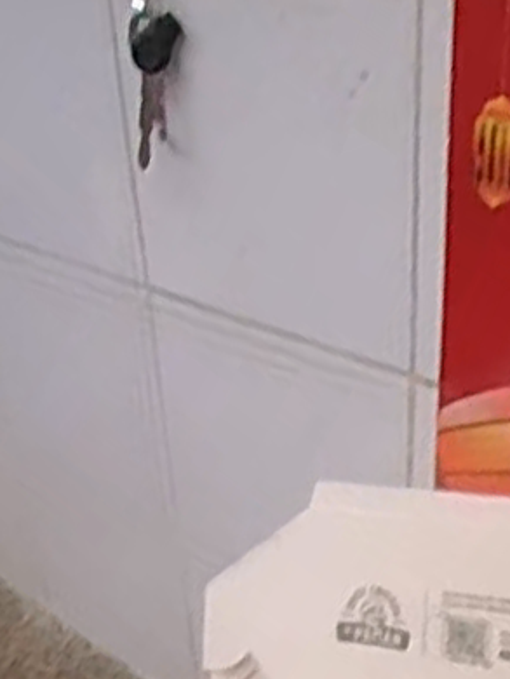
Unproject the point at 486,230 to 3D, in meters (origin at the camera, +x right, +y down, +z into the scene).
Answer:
(0.105, -0.048, 0.513)

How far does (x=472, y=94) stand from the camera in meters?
0.490

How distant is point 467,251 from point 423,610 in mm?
179

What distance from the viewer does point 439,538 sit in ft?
1.775

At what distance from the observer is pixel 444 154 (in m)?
0.511

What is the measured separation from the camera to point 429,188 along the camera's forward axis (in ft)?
1.712

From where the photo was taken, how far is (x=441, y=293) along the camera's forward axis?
1.788ft

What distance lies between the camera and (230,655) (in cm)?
57.7

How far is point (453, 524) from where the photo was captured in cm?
53.9

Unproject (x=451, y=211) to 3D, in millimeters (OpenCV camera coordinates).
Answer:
(91, -58, 521)

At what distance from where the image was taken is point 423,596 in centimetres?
54.2

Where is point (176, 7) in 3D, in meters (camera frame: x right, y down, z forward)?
(-0.042, -0.171, 0.575)

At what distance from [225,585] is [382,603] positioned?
0.086 m

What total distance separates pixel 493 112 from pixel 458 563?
0.214 meters

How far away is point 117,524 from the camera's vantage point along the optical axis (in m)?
0.998

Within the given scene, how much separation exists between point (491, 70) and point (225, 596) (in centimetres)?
29.4

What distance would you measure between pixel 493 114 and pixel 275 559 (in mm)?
247

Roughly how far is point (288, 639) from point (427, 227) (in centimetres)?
22.6
